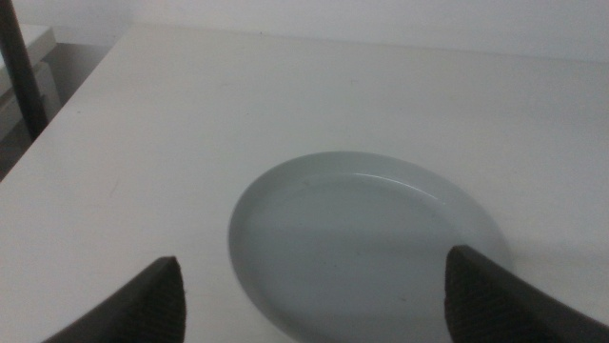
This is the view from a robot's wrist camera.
Could you tell me how far to the left or right the dark pole is from the fingers (cm)?
=> left by 24.6
Teleop check: in the wrist view, should I jog up or down to line up with the dark pole, and how far (cm)?
=> up by 4.0
If the end effector travels 20 centimeters straight along where it's pointed, does it stop short of the dark pole?
=> Yes.
